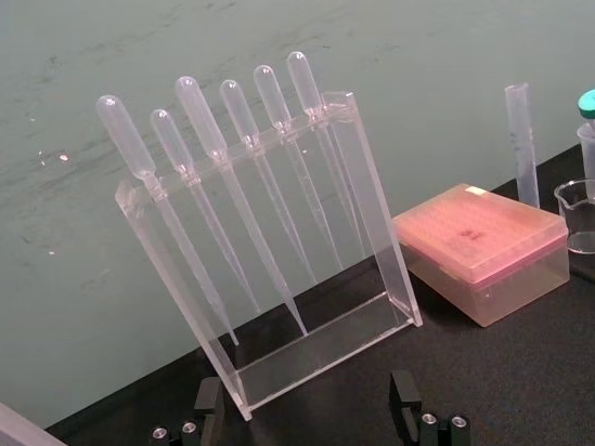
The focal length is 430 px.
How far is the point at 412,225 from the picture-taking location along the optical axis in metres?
0.357

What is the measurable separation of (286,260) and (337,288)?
248 mm

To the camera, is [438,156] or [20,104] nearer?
[20,104]

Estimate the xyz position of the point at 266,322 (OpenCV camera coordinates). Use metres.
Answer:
(-0.030, 0.095, 0.409)

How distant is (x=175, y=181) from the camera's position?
0.925 ft

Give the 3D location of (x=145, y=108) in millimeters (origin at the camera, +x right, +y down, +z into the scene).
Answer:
(-195, -147, 550)

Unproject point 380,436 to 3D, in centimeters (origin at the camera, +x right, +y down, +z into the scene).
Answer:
(5.1, 13.0, 25.8)

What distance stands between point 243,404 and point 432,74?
1.766 ft

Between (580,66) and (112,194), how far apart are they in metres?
0.755

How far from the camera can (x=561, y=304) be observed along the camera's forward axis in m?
0.290

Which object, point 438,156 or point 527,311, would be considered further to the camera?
point 438,156

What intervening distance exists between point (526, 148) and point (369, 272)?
0.169m

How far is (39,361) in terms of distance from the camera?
598mm

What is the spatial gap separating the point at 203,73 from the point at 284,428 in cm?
44.2

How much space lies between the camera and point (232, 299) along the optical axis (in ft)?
2.123

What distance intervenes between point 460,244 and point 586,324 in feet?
0.297

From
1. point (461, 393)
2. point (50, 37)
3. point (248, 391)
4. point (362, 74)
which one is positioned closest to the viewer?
point (461, 393)

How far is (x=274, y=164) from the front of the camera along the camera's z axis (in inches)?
24.43

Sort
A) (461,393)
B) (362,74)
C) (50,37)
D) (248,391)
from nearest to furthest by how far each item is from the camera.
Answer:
(461,393) < (248,391) < (50,37) < (362,74)

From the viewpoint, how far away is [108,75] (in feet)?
1.730

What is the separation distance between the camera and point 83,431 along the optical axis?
1.228 ft

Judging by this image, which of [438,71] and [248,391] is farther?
[438,71]

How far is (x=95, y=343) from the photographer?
614mm
